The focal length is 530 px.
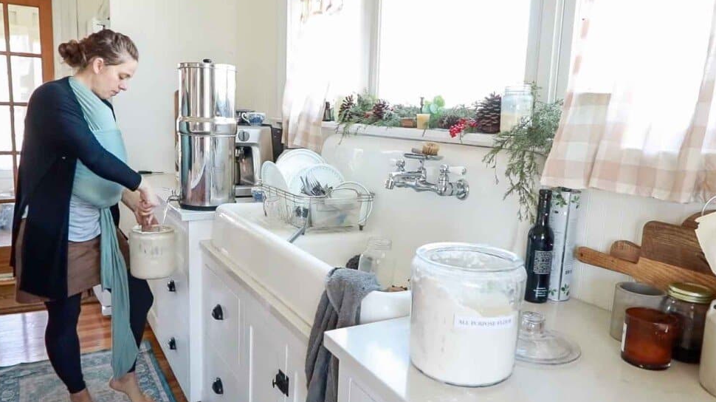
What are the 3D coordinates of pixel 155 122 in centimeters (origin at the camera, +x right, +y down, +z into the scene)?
(-118, -46, 311)

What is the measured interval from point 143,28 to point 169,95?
0.39 meters

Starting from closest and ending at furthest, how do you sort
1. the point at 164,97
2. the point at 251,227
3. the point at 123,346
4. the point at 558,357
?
the point at 558,357
the point at 251,227
the point at 123,346
the point at 164,97

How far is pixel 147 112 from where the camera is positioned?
309cm

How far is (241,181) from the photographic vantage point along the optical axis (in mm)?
2416

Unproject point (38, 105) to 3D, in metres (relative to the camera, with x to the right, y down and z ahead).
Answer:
(-1.01, -0.30, 1.69)

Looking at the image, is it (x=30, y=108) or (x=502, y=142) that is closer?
(x=502, y=142)

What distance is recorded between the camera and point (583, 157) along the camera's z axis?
3.61 feet

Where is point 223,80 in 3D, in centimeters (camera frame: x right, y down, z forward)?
(-51, -45, 202)

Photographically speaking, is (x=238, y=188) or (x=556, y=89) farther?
(x=238, y=188)

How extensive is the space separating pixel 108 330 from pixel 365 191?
196 centimetres

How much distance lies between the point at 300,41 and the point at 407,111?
2.60ft

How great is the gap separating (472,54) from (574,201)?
742mm

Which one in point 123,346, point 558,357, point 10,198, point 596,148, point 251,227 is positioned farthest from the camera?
point 10,198

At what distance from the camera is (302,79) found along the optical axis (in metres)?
2.32

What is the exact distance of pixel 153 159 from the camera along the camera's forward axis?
3127 millimetres

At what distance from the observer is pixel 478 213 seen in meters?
1.40

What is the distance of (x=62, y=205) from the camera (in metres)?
1.76

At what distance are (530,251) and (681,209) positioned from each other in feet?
1.02

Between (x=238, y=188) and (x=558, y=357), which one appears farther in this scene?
(x=238, y=188)

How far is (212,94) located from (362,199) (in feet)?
2.32

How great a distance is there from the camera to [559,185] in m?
1.14

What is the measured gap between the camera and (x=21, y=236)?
1834 mm
